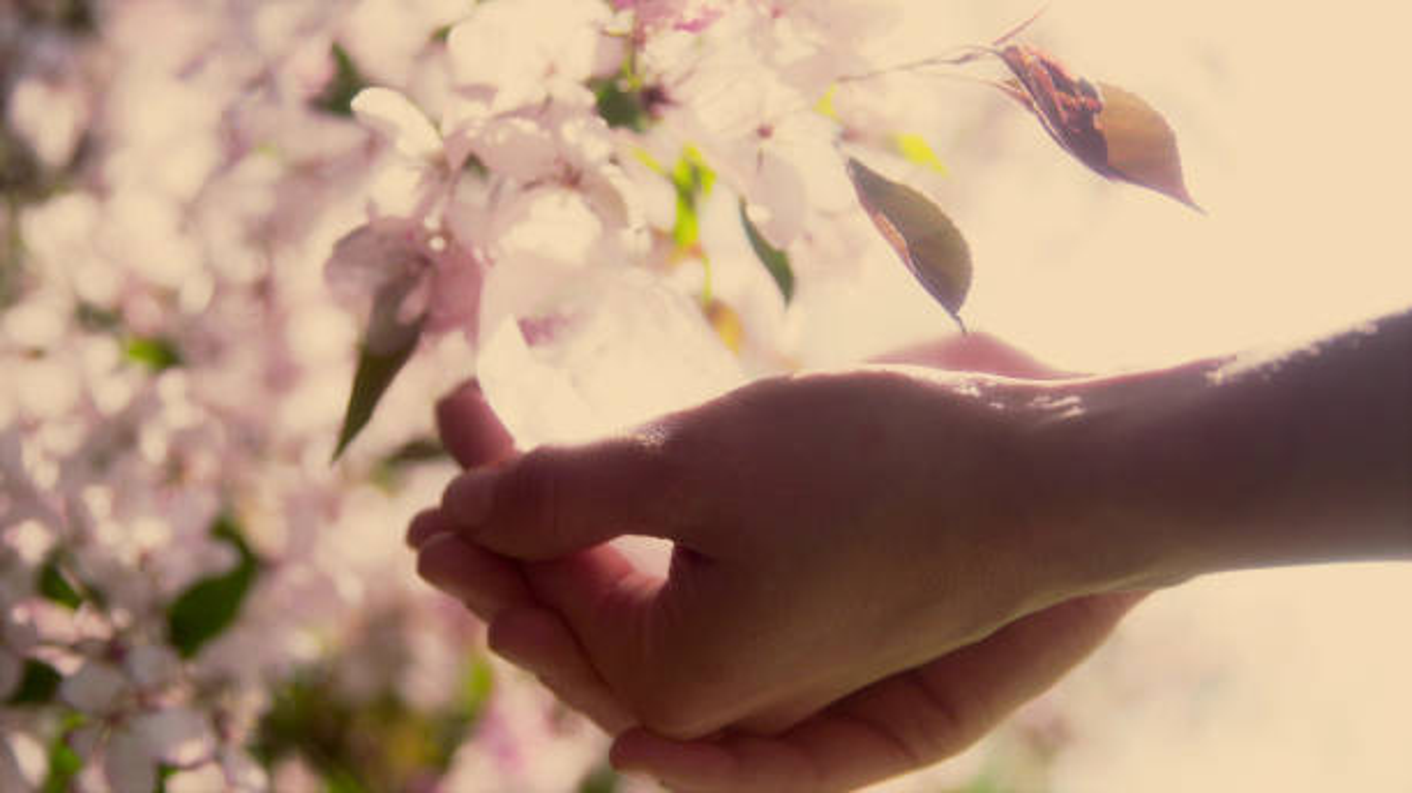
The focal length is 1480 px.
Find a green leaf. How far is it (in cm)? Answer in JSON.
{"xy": [379, 360], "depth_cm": 38.9}
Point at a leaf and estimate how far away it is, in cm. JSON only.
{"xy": [1099, 123], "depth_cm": 35.2}
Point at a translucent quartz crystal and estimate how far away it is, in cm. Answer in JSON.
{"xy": [591, 351], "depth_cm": 39.3}
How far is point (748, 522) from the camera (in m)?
0.339
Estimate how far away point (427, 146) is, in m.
0.382
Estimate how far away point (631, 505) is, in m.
0.351
